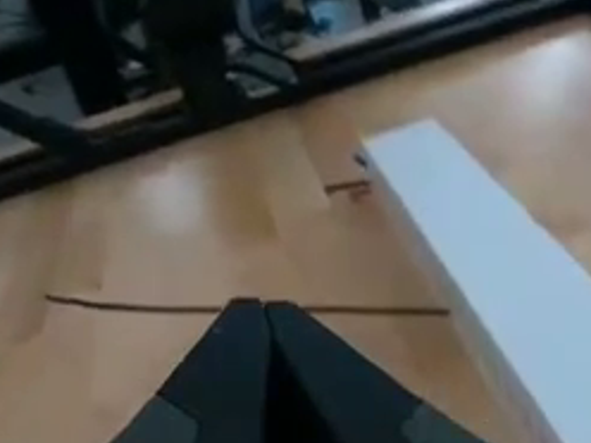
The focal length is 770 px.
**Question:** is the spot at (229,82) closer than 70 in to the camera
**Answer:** yes

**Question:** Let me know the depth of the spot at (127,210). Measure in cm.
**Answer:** roughly 69.3 cm

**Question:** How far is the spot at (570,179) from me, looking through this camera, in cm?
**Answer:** roughly 53.3 cm

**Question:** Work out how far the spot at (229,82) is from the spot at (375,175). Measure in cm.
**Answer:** roughly 31.4 cm

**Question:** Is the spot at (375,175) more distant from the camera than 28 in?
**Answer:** no

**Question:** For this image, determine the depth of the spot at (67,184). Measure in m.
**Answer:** roughly 0.801 m

